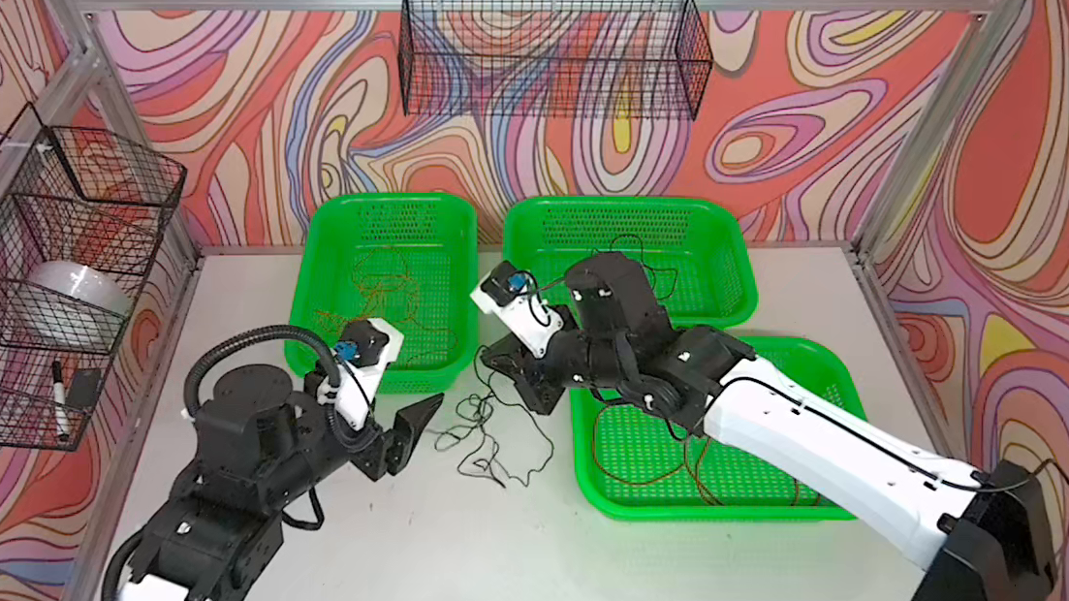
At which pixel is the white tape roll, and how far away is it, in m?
(64, 297), 0.707 m
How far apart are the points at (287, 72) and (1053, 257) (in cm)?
103.4
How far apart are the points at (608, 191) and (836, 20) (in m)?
0.412
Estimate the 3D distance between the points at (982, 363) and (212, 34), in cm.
116.8
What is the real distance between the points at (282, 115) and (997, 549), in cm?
101.1
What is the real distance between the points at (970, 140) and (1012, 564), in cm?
78.1
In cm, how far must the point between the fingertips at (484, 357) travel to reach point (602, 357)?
17.3
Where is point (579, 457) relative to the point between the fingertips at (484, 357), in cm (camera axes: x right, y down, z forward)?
11.5, 12.9, 9.7
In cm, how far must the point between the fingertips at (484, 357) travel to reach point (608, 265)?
21.9
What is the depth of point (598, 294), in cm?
60.4
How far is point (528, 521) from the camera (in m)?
0.919
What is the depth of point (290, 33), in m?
0.989
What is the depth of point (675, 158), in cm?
116.6
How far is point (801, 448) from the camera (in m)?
0.515
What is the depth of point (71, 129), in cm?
82.9
